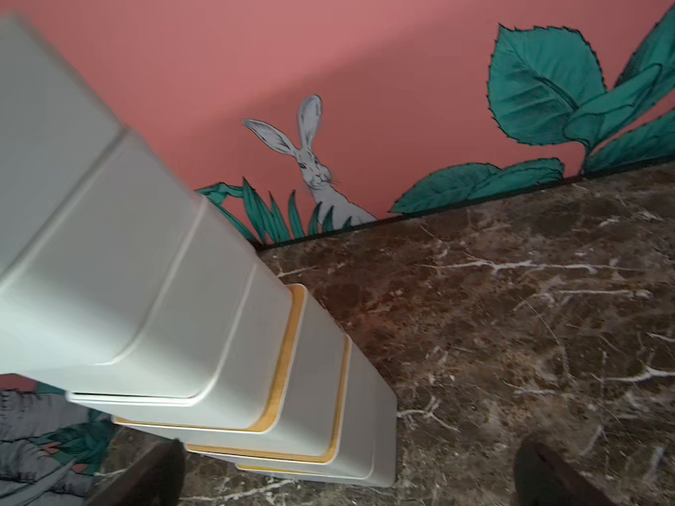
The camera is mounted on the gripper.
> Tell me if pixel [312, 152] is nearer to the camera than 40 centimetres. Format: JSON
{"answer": false}
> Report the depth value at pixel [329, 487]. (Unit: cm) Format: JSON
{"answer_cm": 47.5}
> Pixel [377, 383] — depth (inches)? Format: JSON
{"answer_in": 17.2}
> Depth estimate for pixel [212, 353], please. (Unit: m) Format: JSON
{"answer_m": 0.225}
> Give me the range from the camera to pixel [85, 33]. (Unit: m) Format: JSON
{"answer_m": 0.581}
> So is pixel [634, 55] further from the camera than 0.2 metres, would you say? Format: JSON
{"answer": true}
